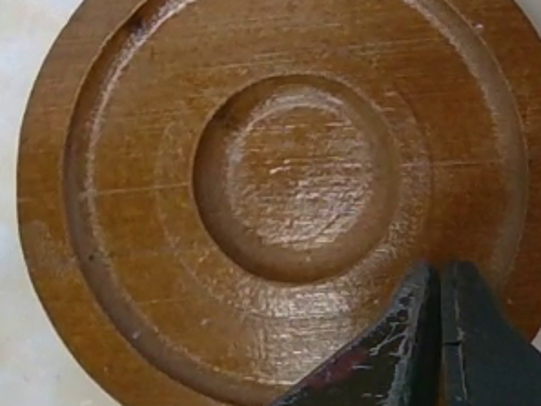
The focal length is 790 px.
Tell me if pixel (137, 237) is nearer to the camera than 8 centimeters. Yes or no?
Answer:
no
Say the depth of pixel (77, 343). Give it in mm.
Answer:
Looks like 167 millimeters.
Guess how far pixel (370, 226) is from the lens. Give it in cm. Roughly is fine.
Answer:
15 centimeters or so.
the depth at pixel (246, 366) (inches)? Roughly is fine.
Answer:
The camera is 6 inches from pixel (246, 366).
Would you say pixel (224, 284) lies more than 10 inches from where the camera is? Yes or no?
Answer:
no
